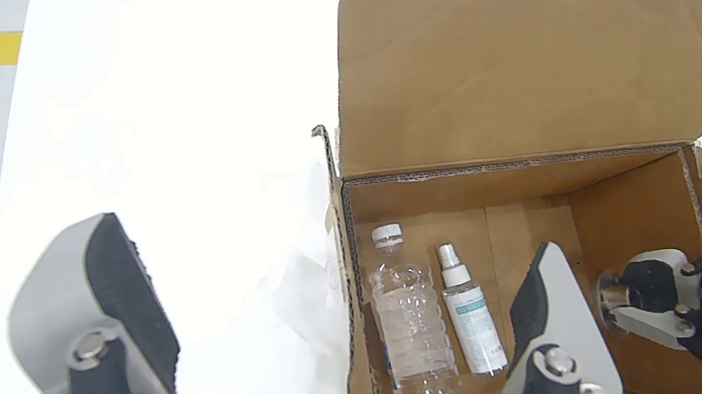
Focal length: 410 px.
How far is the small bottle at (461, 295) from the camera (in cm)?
41.0
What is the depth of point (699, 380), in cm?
33.1
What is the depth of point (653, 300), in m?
0.31
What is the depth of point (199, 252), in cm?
43.4
